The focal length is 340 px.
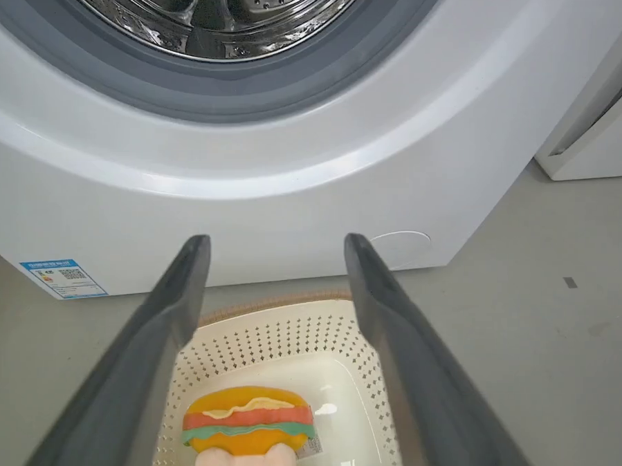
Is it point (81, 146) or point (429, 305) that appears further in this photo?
point (429, 305)

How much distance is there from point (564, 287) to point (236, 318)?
1.801 feet

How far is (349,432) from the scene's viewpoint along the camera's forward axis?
1.415ft

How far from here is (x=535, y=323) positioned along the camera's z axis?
54.4 cm

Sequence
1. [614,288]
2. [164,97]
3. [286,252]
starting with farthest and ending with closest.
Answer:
[614,288] → [286,252] → [164,97]

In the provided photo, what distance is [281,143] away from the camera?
1.073 ft

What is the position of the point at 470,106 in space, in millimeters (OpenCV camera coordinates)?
(137, -109, 299)

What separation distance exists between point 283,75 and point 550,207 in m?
0.638

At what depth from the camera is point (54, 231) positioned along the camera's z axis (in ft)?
1.154

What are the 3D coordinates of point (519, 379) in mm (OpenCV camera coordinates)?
(290, 206, 492)

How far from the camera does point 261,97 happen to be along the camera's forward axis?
11.16 inches

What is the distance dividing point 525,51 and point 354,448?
0.448 metres

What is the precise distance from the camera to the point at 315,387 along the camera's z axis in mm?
461

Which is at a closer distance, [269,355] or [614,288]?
[269,355]

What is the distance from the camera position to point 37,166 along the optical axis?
0.278 metres

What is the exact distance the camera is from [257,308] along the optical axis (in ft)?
1.193

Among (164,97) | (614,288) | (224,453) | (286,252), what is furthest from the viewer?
(614,288)

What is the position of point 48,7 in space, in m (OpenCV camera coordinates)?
(-0.193, -0.167, 0.222)

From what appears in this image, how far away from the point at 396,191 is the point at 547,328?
0.368m

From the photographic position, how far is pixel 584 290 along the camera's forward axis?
58.6 cm

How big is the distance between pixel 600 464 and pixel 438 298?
0.275 meters

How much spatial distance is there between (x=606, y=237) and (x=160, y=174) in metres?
0.775

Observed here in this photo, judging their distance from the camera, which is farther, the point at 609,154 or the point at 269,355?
the point at 609,154
